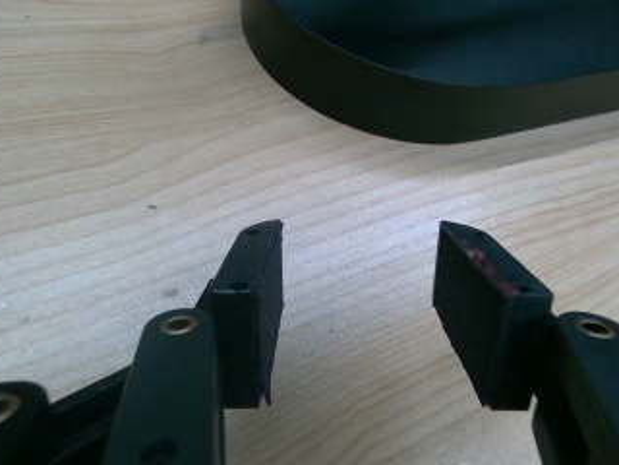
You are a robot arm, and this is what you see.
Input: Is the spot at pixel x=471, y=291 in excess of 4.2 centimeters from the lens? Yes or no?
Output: yes
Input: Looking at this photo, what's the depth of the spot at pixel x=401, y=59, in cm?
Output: Approximately 19 centimeters.
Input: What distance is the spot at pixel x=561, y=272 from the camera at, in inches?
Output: About 6 inches.
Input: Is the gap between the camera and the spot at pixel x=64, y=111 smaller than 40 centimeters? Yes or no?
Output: yes
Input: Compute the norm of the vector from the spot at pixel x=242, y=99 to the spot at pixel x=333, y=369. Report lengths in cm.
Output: Best guess: 11 centimeters.
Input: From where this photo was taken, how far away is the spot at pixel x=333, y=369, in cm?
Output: Its depth is about 12 centimeters.
